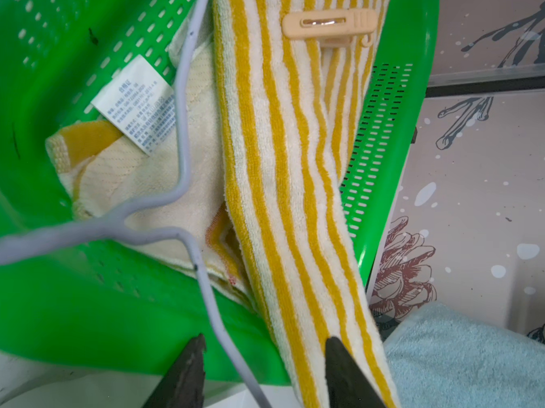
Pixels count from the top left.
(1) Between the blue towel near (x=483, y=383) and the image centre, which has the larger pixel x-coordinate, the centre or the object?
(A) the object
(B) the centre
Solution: A
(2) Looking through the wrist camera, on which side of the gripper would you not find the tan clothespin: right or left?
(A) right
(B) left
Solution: B
